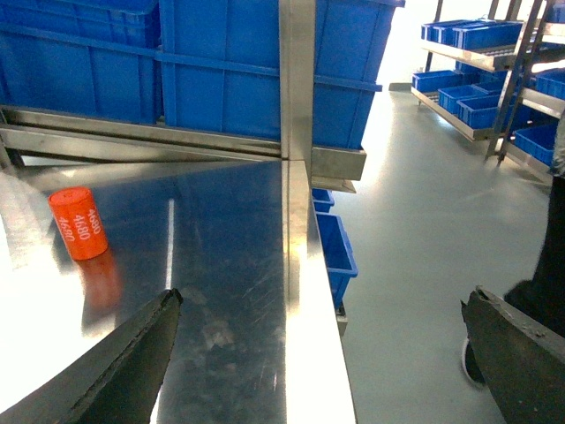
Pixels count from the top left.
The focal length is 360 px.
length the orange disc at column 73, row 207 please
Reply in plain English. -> Roughly 92 millimeters at its longest.
